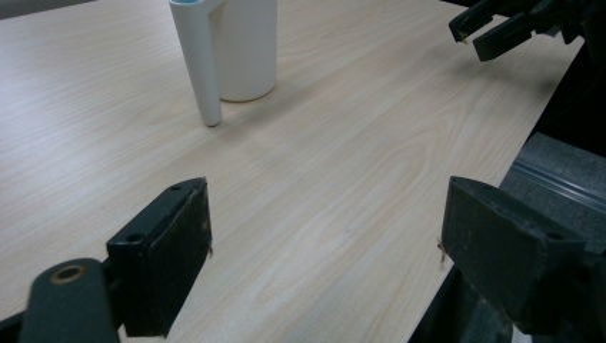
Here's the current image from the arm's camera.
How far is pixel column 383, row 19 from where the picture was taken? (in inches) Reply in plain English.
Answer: Pixel column 383, row 19 appears at a camera distance of 17.9 in.
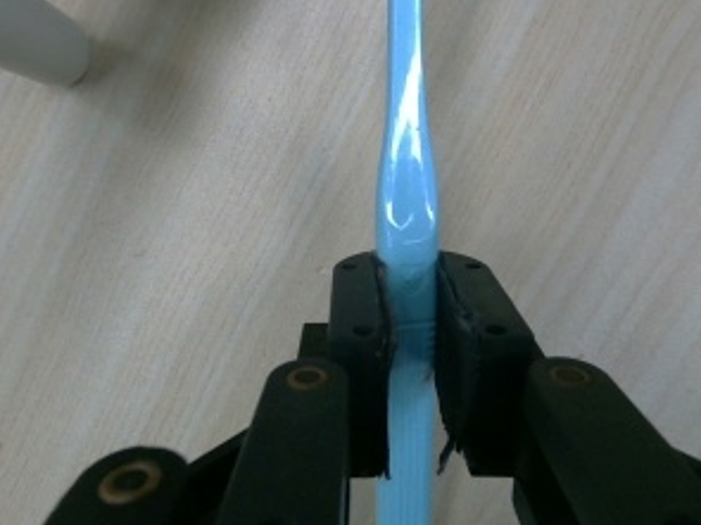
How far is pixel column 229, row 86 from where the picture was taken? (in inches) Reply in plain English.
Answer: Pixel column 229, row 86 appears at a camera distance of 5.1 in.
